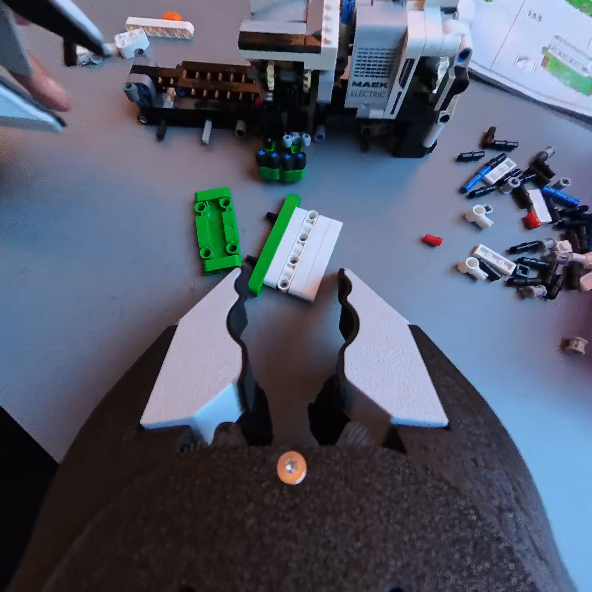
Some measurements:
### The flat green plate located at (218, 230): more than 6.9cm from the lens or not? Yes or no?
Yes

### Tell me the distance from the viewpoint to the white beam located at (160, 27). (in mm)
200mm

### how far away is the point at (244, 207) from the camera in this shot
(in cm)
16.7cm

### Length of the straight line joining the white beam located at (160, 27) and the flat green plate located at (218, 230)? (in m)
0.188m

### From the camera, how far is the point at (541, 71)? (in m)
0.192m

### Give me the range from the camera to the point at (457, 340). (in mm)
144mm

